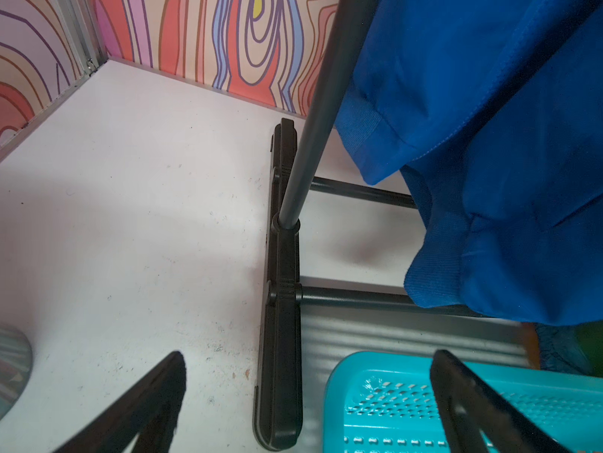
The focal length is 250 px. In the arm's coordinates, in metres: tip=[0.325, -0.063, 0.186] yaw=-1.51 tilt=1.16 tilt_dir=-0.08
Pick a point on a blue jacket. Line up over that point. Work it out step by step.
Blue jacket: at (510, 99)
Going straight down, the gripper lands at: (247, 406)
Offset right in the image ≈ 0.100 m
Offset up in the image ≈ 0.121 m
Image right, in the arm's axes = (cos(yaw), sin(yaw)) = (cos(-1.51), sin(-1.51)) = (0.061, -0.998)
Image up, in the arm's axes = (-sin(yaw), cos(yaw)) = (0.998, 0.061)
Move = offset right × image right + offset up × image up = 0.100 × (0.061, -0.998) + 0.121 × (0.998, 0.061) = (0.127, -0.092) m
Target = tip + move = (0.325, -0.063) + (0.127, -0.092) = (0.452, -0.155) m
Distance to move = √(0.127² + (-0.092)²) = 0.157 m
Lined up to begin with (within 0.02 m)? 0.157 ≥ 0.02, so no
